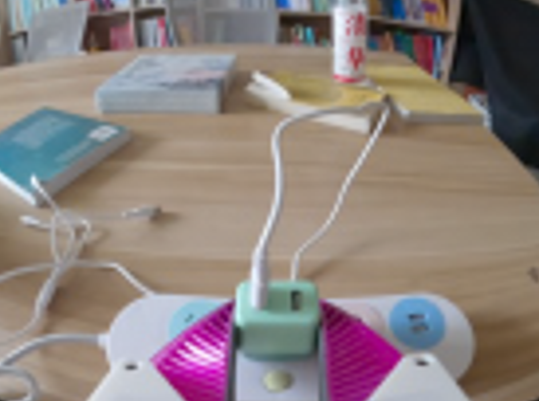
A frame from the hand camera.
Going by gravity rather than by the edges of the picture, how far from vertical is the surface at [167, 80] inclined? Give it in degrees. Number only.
87
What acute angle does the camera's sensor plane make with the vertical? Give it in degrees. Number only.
39
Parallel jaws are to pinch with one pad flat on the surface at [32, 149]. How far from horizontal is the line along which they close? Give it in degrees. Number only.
89
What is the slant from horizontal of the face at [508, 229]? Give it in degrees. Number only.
0
